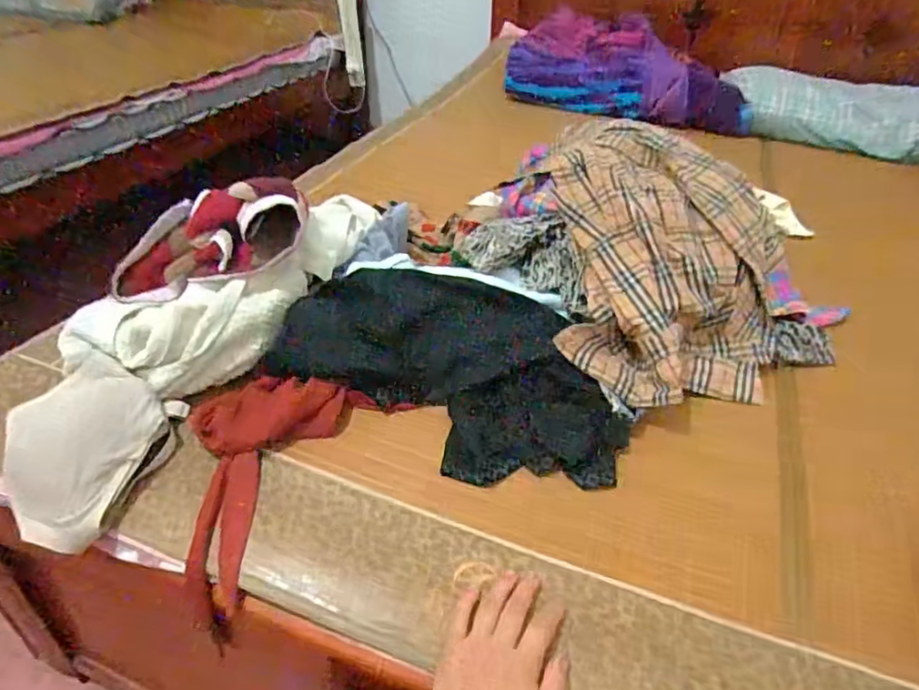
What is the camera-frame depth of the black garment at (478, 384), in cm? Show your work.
Edge pixels: (287, 310), (616, 475)
Actual size across the view ~ 42.0 cm
Apparent size = sqrt((616 - 287)**2 + (475 - 310)**2) = 368 px
Focal length ~ 610 px
Distance from the camera = focal length * actual size / apparent size = 610 * 42.0 / 368 = 69.6 cm
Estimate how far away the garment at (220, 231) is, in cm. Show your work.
Edge pixels: (113, 274), (307, 206)
Actual size across the view ~ 23.7 cm
Apparent size = sqrt((307 - 113)**2 + (274 - 206)**2) = 206 px
Distance from the camera = focal length * actual size / apparent size = 610 * 23.7 / 206 = 70.2 cm
